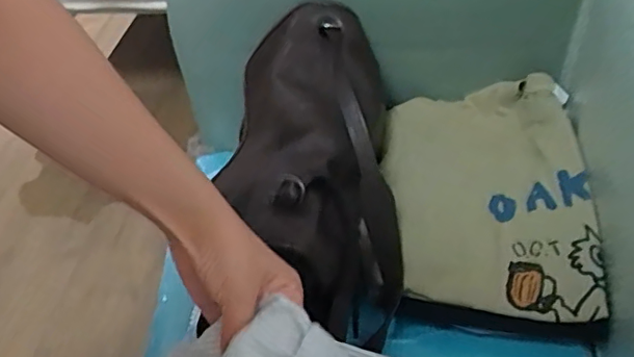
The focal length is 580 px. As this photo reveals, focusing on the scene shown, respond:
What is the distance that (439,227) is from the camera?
60.1 cm

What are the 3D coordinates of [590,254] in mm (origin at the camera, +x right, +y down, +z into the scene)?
(271, 75, 575)

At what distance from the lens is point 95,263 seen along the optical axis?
1.241 metres

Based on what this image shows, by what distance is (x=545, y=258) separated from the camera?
590 millimetres

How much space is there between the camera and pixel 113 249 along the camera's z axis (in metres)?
1.253

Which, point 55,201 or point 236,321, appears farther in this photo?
point 55,201

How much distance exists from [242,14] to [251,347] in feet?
1.708

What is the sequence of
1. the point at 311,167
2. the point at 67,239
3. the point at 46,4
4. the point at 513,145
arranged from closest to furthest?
the point at 46,4 → the point at 311,167 → the point at 513,145 → the point at 67,239

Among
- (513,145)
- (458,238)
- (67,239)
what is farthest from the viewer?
(67,239)

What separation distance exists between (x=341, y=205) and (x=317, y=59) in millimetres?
183

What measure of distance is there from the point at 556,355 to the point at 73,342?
923mm

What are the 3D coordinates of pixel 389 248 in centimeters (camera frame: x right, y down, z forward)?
(7.2, 6.9, 57.7)

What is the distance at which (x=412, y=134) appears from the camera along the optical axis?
0.712 meters

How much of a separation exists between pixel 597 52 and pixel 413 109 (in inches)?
8.63

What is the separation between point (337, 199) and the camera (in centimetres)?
51.1

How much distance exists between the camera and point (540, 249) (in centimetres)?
59.5

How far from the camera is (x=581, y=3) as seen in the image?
1.999 feet

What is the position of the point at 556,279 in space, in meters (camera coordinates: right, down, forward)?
(0.238, 0.100, 0.578)

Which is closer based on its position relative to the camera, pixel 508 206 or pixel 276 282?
pixel 276 282

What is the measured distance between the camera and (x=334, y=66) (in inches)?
23.99

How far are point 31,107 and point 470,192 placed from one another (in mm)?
454

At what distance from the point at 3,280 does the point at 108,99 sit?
1089mm

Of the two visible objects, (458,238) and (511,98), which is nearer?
(458,238)
